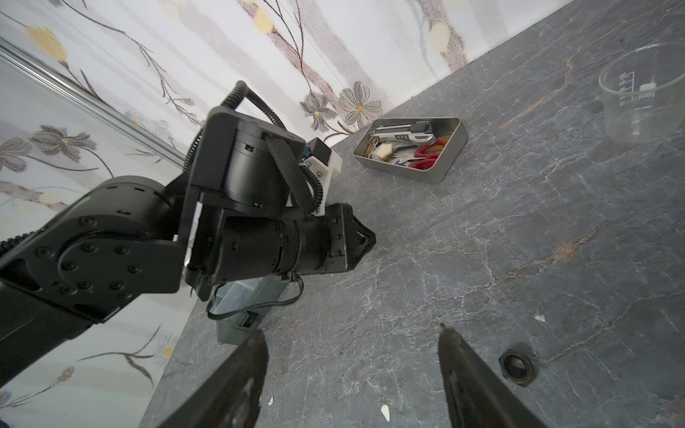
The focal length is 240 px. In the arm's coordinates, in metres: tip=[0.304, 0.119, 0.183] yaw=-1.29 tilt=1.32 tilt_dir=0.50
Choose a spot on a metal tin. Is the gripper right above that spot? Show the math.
Metal tin: pixel (444, 163)
Where the gripper would land: (495, 398)
Error right in the image ~ 0.037 m (measured in the arm's xy plane; from this camera angle, the point appears left of the landing spot)
Error up in the image ~ 0.232 m
Image right, in the arm's axes = (cos(yaw), sin(yaw)) = (cos(-1.29), sin(-1.29)) = (0.277, -0.961)
Image up, in the arm's axes = (-sin(yaw), cos(yaw)) = (0.961, 0.277)
Move = error right * image right + error up * image up = 0.037 * (0.277, -0.961) + 0.232 * (0.961, 0.277) = (0.233, 0.029) m
New position = tip + move = (0.304, 0.119) + (0.233, 0.029) = (0.537, 0.148) m
Distance to move = sqrt(0.233**2 + 0.029**2) = 0.235 m
Lined up (within 0.02 m)? 0.235 >= 0.02, so no
